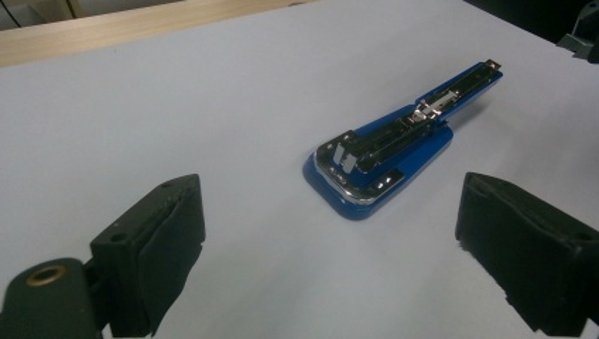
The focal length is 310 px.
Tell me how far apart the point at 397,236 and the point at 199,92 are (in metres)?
0.191

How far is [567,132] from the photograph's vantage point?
304 mm

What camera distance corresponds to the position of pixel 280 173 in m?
0.216

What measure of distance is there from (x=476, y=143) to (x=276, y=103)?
0.592 feet

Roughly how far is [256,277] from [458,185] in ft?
0.549

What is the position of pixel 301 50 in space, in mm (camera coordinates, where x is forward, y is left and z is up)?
(324, -2, 127)

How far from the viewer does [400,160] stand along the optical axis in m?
0.222

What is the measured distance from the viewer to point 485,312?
17.4 centimetres

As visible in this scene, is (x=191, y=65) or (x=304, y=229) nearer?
(x=304, y=229)

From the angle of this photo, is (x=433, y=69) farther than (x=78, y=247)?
Yes

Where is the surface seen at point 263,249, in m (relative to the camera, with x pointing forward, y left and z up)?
(0.178, 0.021, -0.046)

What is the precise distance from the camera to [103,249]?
6.2 cm

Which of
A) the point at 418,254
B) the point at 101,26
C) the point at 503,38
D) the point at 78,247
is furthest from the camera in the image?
the point at 503,38

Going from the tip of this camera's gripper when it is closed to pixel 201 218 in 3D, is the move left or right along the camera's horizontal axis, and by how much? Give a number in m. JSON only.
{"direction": "left", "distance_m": 0.039}

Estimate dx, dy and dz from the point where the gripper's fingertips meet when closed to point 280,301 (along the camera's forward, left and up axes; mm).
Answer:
(48, 20, -62)

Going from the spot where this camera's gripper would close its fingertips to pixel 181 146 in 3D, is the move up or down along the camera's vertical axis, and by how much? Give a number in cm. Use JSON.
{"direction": "up", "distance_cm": 2.4}

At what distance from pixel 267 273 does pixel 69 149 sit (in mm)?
155

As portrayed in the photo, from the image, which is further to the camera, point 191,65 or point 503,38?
point 503,38

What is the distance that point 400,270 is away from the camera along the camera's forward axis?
0.601ft

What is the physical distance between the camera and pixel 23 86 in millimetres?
228

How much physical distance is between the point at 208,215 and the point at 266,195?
3.9 centimetres

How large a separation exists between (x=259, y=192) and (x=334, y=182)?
4.9cm

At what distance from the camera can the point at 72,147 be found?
0.661ft

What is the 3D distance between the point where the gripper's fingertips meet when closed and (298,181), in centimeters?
10.1

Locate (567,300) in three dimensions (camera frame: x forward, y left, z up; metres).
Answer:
(0.061, -0.053, -0.026)

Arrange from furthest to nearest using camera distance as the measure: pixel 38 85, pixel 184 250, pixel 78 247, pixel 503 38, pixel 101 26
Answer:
pixel 503 38 > pixel 101 26 > pixel 38 85 > pixel 78 247 > pixel 184 250

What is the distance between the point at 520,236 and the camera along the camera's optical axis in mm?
67
